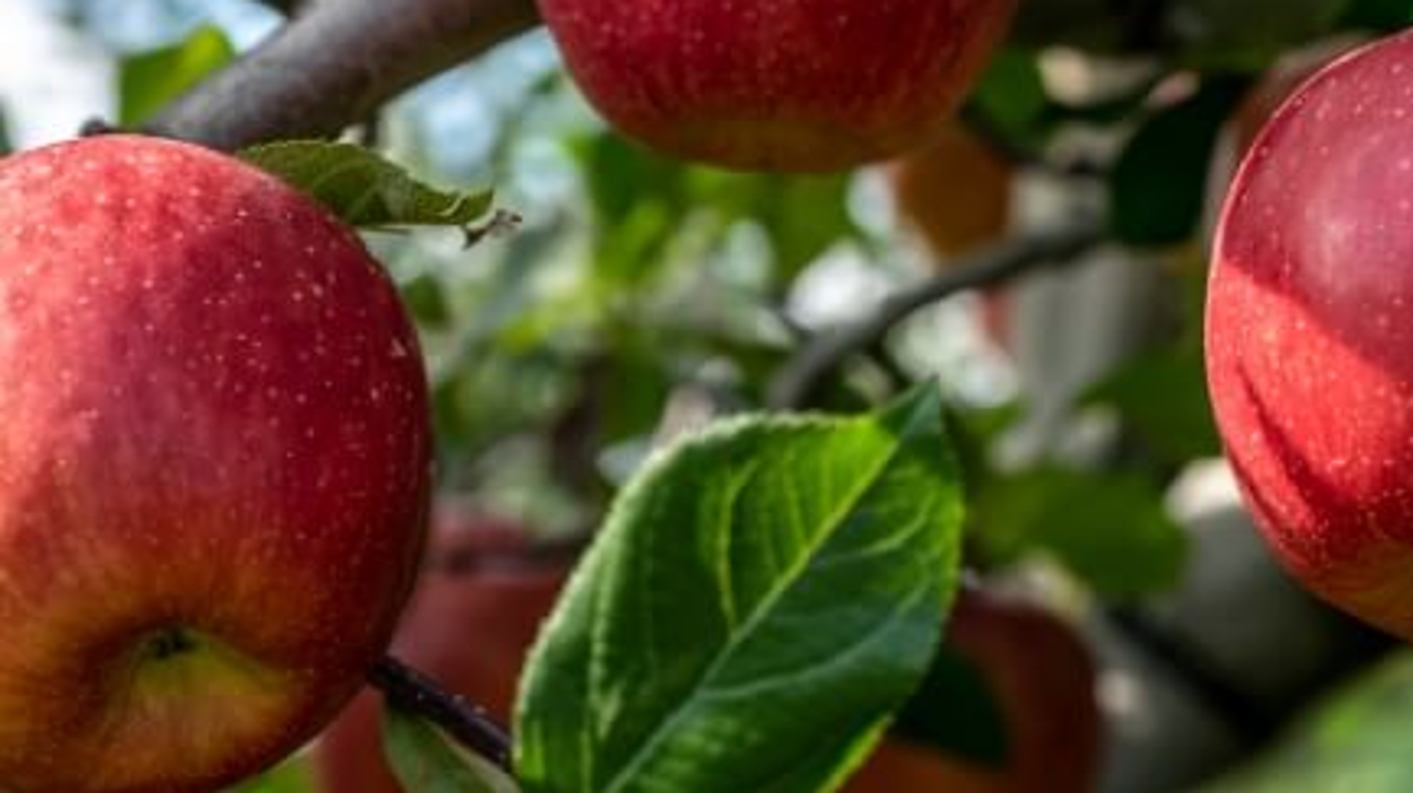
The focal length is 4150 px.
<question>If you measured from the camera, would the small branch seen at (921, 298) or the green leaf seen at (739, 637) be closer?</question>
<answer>the green leaf</answer>
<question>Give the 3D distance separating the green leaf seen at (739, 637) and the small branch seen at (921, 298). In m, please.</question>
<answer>0.286 meters</answer>
